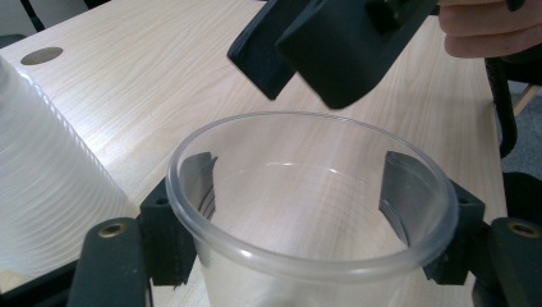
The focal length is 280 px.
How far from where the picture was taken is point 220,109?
0.258m

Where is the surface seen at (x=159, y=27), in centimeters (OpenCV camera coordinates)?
(-16.4, -18.5, 40.3)

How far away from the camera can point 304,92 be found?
0.268 metres

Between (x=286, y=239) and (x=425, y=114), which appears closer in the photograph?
(x=286, y=239)

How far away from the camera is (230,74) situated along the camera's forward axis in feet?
0.983

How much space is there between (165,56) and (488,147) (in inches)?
13.37

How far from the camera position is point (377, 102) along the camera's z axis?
24.9 cm

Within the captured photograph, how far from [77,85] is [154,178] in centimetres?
19.0

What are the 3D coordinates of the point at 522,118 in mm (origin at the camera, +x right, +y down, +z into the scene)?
(965, -136, 1059)

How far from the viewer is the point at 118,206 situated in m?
0.180

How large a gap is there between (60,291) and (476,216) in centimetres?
10.4

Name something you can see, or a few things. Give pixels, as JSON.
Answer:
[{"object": "clear plastic cup", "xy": [307, 262]}]

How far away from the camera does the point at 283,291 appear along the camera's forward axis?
0.060 meters

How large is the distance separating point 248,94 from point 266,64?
18.1 centimetres

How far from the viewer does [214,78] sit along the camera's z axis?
0.972 feet

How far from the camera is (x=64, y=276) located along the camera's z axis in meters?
0.063

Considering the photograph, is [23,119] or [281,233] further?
[281,233]
